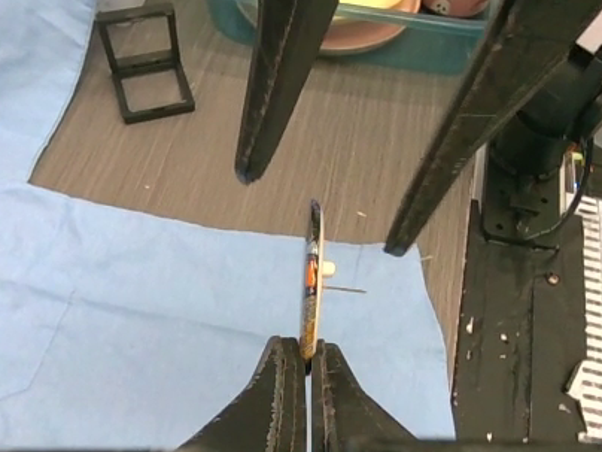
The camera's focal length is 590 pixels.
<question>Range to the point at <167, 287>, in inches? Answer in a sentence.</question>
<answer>The point at <167, 287> appears at a camera distance of 18.8 in.</answer>
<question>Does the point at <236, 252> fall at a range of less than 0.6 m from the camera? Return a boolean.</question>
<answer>True</answer>
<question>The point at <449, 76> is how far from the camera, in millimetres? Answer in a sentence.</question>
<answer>The point at <449, 76> has a depth from the camera of 638 mm.</answer>
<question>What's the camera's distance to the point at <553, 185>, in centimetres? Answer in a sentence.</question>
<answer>Seen from the camera, the point at <553, 185> lies at a depth of 54.7 cm.</answer>
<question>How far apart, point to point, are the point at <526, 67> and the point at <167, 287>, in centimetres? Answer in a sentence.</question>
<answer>The point at <526, 67> and the point at <167, 287> sit about 39.4 cm from each other.</answer>
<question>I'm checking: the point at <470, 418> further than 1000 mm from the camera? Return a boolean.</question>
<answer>False</answer>
